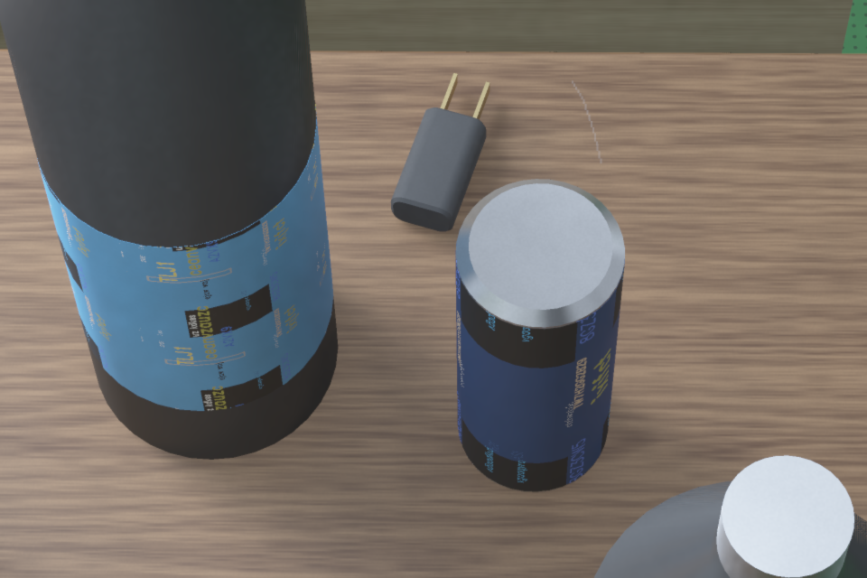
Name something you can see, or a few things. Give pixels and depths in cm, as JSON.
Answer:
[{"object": "plug", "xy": [440, 164], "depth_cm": 101.7}]

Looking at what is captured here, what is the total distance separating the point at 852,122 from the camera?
1043mm

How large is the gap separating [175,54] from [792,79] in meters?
0.353

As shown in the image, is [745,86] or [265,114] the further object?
[745,86]

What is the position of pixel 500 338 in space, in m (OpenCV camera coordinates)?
(0.021, 0.015, 0.871)

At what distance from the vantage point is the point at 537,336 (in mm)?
863

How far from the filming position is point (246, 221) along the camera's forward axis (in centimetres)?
84.4

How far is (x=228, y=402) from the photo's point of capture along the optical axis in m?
0.942

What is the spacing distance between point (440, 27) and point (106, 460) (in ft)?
1.862

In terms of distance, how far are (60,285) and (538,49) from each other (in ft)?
1.814

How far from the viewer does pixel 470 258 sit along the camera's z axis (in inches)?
34.05

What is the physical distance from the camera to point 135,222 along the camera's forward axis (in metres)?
0.832

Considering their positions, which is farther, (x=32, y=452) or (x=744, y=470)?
(x=32, y=452)

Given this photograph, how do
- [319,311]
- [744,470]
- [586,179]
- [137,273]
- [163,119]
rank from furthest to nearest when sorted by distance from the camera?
[586,179] > [319,311] > [137,273] > [163,119] > [744,470]

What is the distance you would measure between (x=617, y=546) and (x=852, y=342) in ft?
1.023

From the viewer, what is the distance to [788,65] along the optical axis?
1.055 m

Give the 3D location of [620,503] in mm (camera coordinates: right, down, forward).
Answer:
(65, 75, 971)

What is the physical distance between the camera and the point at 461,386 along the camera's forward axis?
0.936m
